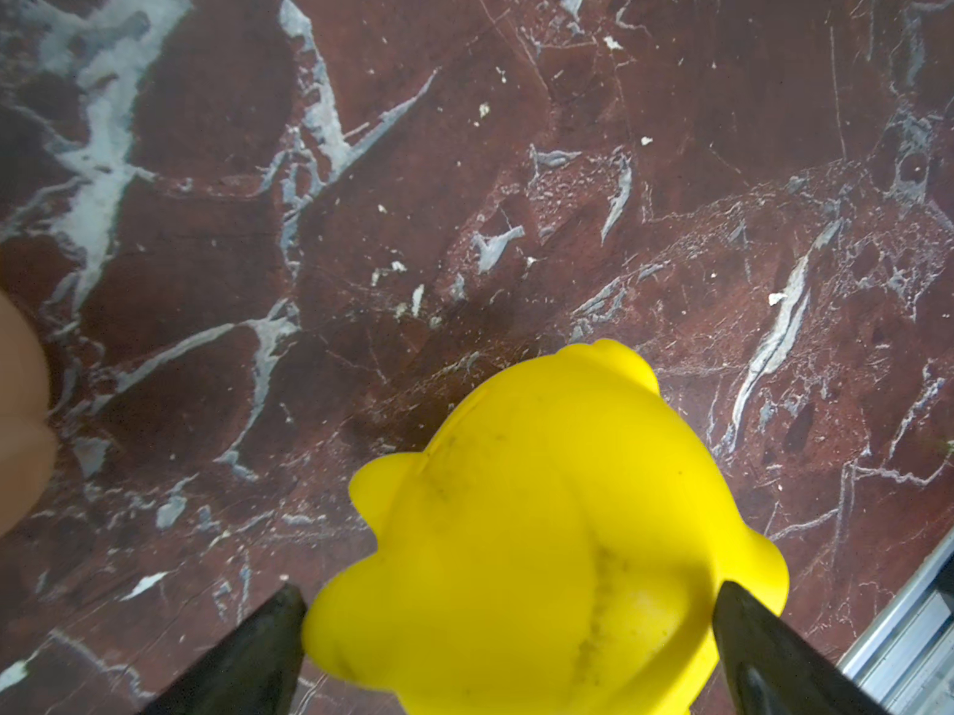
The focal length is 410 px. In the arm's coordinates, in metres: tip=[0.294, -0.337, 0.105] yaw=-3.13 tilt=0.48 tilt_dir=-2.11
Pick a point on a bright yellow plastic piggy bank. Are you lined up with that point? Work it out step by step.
Bright yellow plastic piggy bank: at (565, 535)
Where the gripper would land: (508, 600)
Error right in the image ≈ 0.011 m
Error up in the image ≈ 0.016 m
Image right, in the arm's axes = (cos(yaw), sin(yaw)) = (cos(-3.13), sin(-3.13)) = (-1.000, -0.012)
Image up, in the arm's axes = (-sin(yaw), cos(yaw)) = (0.012, -1.000)
Move = error right × image right + error up × image up = 0.011 × (-1.000, -0.012) + 0.016 × (0.012, -1.000) = (-0.011, -0.016) m
Target = tip + move = (0.294, -0.337) + (-0.011, -0.016) = (0.283, -0.353) m
Distance to move = √((-0.011)² + (-0.016)²) = 0.019 m
Lined up (within 0.02 m)? 0.019 < 0.02, so yes
